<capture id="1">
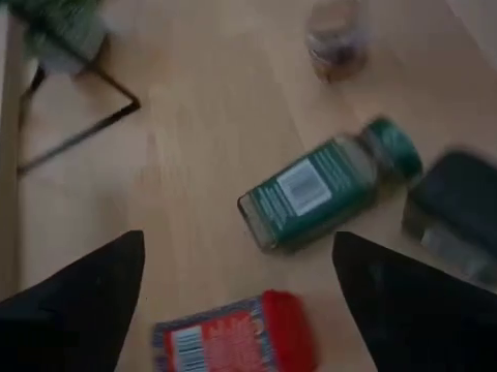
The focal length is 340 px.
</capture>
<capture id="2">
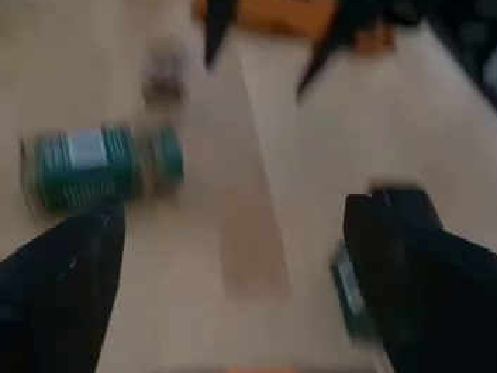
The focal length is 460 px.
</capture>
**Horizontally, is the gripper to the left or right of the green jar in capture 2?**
right

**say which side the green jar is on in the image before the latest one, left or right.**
right

